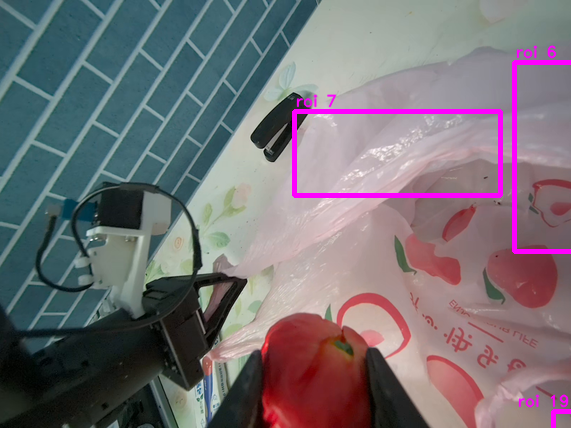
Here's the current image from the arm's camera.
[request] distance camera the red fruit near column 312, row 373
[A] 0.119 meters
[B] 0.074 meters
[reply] [B]
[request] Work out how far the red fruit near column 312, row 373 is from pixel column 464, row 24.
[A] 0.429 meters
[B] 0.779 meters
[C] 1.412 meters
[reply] [A]
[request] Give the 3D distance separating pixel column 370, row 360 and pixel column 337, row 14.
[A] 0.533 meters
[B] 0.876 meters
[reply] [A]
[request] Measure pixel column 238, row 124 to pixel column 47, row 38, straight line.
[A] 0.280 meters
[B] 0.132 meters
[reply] [A]
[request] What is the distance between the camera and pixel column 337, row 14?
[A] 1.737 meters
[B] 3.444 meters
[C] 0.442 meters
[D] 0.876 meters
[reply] [C]
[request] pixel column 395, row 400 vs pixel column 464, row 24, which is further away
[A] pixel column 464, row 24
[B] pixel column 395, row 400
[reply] [A]
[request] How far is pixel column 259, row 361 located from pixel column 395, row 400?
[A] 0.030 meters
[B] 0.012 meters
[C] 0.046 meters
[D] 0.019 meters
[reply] [C]
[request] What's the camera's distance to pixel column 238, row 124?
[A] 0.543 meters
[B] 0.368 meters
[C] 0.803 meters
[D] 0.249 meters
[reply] [A]
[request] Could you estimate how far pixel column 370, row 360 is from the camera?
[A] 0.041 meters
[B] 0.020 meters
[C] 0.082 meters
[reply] [C]
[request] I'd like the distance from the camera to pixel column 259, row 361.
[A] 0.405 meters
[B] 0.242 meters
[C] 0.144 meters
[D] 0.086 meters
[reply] [D]
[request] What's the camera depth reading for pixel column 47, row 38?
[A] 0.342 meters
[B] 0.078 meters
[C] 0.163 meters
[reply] [A]
